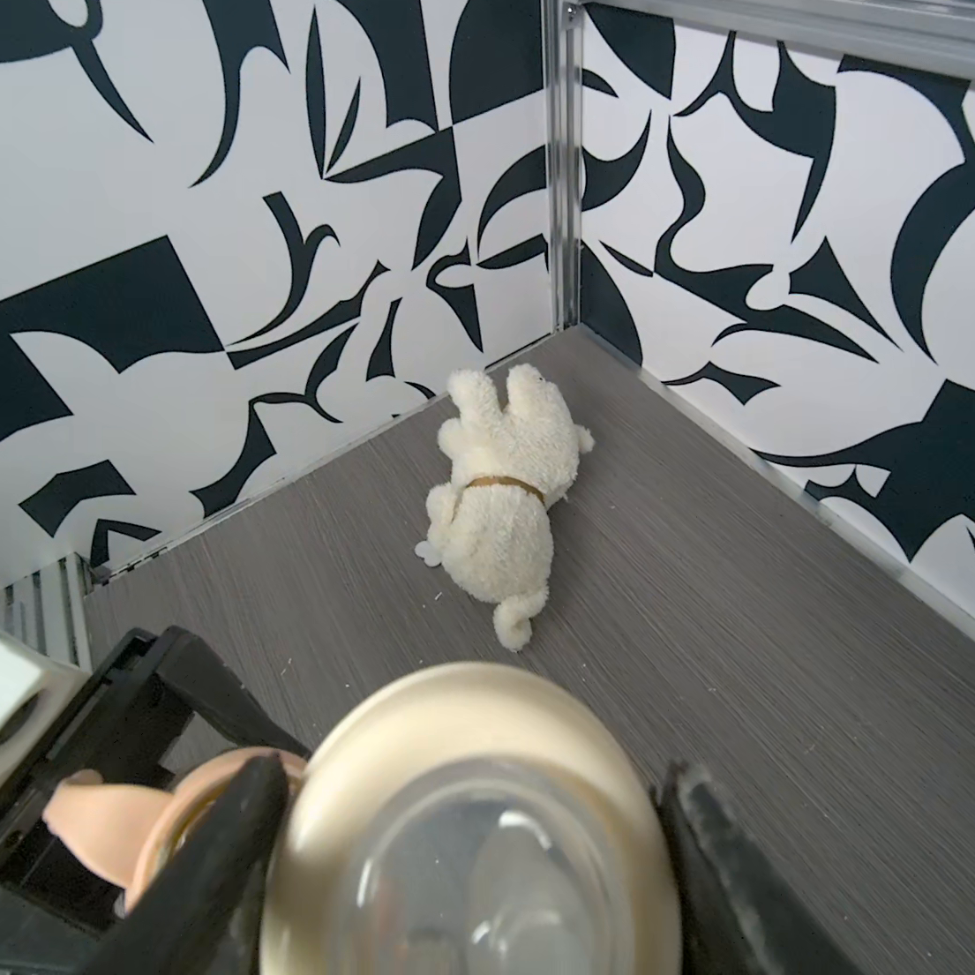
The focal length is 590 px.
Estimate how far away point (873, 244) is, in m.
0.50
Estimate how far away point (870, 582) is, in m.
0.57
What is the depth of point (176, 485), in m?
0.74
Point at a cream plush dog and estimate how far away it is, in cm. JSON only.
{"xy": [511, 451], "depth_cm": 59.9}
